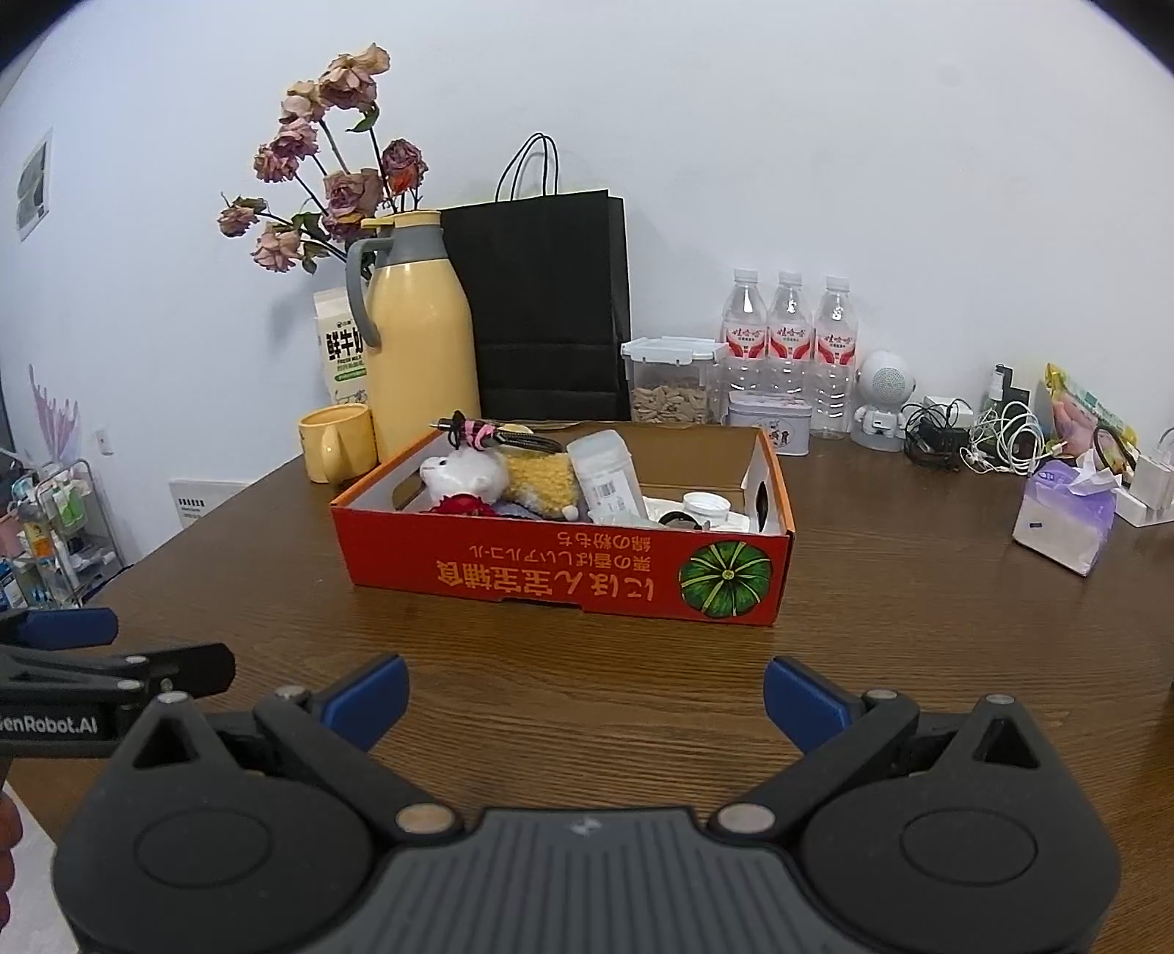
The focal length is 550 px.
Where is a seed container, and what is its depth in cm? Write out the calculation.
Position in the image: (672, 379)
Endpoints: (628, 384), (718, 378)
Size in pixels = √((718 − 628)² + (384 − 378)²) = 90 px
Real size ≈ 11.2 cm
Depth = focal length × real size / size in pixels = 550 × 11.2 / 90 = 68.4 cm
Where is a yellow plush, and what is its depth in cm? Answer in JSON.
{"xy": [540, 474], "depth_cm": 44.1}
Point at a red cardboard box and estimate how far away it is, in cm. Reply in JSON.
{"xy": [558, 573], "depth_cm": 35.7}
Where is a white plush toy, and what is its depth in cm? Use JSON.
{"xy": [467, 470], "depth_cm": 40.7}
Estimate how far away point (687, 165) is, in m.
0.619
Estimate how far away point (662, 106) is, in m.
0.582
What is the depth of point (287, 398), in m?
0.940
